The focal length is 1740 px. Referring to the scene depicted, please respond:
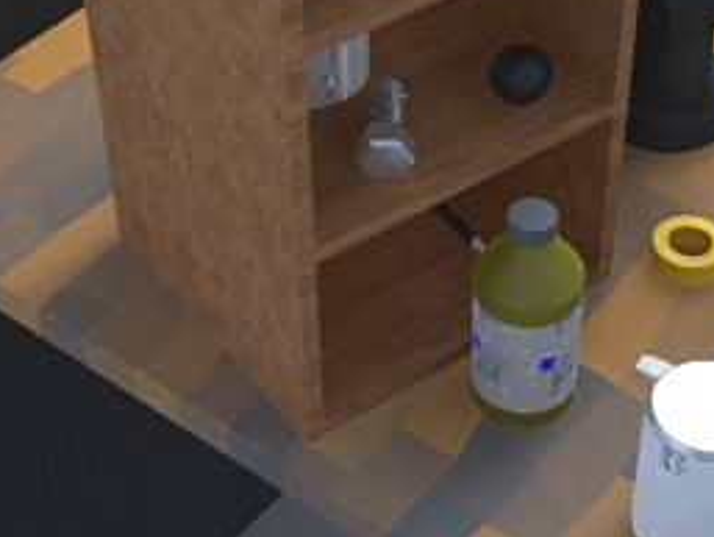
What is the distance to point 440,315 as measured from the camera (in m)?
1.187

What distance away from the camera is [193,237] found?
1.144m

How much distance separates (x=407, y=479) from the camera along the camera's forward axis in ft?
3.618

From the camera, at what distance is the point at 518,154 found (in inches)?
42.54

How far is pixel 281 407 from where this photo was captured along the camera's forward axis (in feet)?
3.734

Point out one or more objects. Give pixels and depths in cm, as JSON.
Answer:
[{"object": "bottle", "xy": [526, 321], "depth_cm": 106.2}]

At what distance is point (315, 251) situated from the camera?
1.017m

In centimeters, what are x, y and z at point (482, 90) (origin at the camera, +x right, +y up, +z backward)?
(8.1, 11.5, -111.8)

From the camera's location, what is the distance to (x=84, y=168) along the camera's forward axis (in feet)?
4.340

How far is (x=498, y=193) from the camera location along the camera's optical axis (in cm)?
127.4
